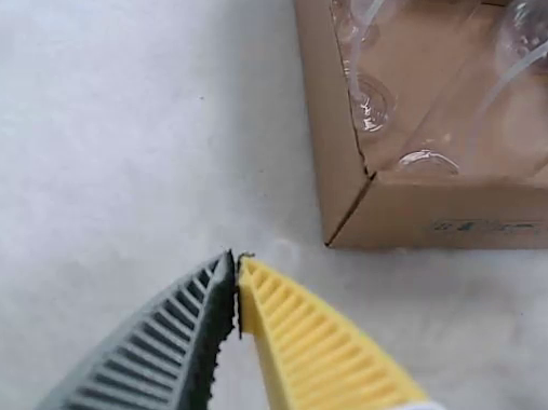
- Which is the more distant of the spot at pixel (373, 74) and the spot at pixel (377, 250)?
- the spot at pixel (373, 74)
- From the camera's viewpoint, is the spot at pixel (375, 147) closer in than the spot at pixel (443, 208)? Reply YES or NO.
- NO
- I want to know how far the spot at pixel (154, 130) is from the spot at pixel (443, 208). Round it. Write numbers in words.
- five inches
- please estimate depth for the spot at pixel (154, 130)
Round it. Write numbers in words.
- eight inches
- If I'm looking through this camera, how far away is the spot at pixel (309, 77)? Round it. Write numbers in words.
- nine inches
- Find the real distance, not the image one, between the spot at pixel (377, 250) and the spot at pixel (373, 74). Round it. Write numbers in words.
- four inches
- Tell me how far into the scene the spot at pixel (245, 91) sits, measured from the camera. Round it. Write numbers in words.
- nine inches
